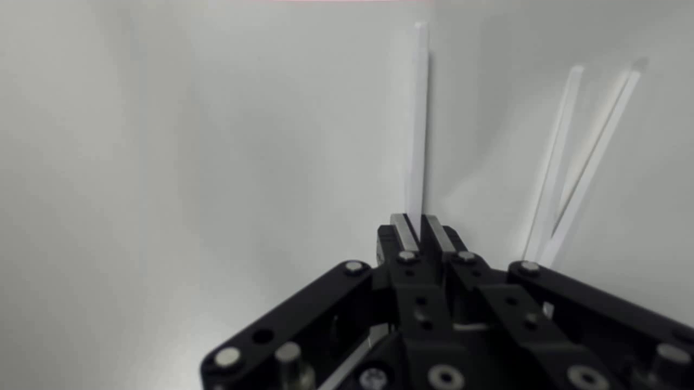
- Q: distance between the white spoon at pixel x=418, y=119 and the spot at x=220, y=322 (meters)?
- 0.152 m.
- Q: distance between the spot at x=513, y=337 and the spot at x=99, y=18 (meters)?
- 0.190 m.
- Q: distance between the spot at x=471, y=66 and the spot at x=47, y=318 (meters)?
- 0.258 m.
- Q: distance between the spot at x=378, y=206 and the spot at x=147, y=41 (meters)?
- 0.126 m.
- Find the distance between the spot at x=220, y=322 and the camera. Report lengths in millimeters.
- 208 mm.
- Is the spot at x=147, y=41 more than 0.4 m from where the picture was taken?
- No.
